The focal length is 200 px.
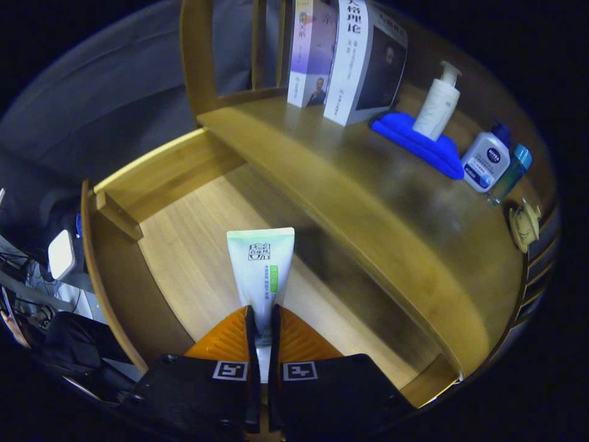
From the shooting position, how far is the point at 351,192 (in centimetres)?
15.1

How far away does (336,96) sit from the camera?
196mm

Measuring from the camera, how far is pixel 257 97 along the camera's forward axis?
0.791 feet

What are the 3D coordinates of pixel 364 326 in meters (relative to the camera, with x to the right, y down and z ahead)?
(0.082, 0.131, 0.185)

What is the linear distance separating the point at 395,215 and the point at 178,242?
0.232m

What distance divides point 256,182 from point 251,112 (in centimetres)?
11.4

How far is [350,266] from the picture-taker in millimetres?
225

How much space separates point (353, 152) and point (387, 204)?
73mm

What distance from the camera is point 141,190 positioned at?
0.192 meters

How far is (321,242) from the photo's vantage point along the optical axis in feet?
0.778

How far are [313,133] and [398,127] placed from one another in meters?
0.113

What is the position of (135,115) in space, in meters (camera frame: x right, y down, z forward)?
(-0.562, -0.469, 0.460)

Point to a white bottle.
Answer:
(485, 160)

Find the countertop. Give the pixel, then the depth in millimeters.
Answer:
(361, 202), 146 millimeters

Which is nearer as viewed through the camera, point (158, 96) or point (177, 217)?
point (177, 217)

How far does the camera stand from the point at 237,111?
0.720 feet

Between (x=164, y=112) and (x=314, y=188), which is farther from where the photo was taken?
(x=164, y=112)

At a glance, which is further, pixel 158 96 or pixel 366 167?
pixel 158 96

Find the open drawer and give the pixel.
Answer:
[188,245]

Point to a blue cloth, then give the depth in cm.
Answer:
(422, 147), 19.1 cm

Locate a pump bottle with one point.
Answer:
(437,101)

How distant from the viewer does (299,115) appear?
222 mm
